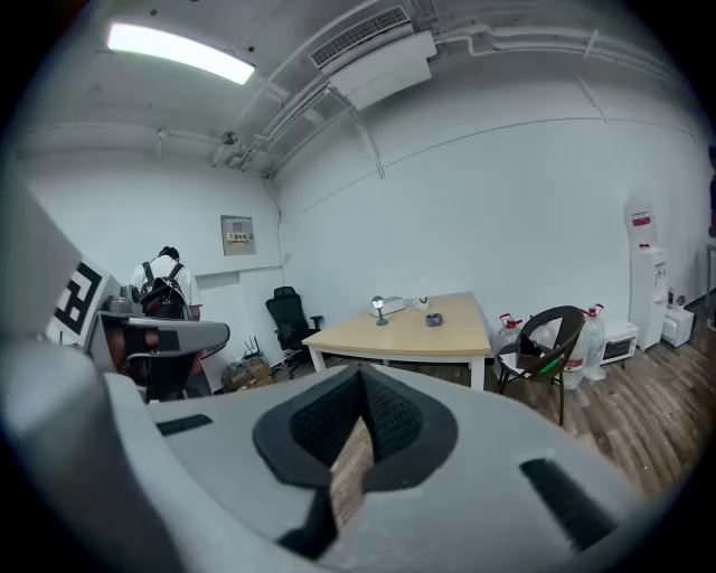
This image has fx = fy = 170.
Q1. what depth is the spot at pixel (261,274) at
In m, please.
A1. ~2.168 m.

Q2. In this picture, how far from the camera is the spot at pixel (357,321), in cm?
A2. ~123.1 cm.

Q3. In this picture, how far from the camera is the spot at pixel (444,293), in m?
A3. ~1.441 m.

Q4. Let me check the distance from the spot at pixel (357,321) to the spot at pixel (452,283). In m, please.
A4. ~0.898 m.

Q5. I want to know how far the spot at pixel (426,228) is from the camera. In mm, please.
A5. ~1431 mm.

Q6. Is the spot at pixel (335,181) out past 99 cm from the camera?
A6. Yes.

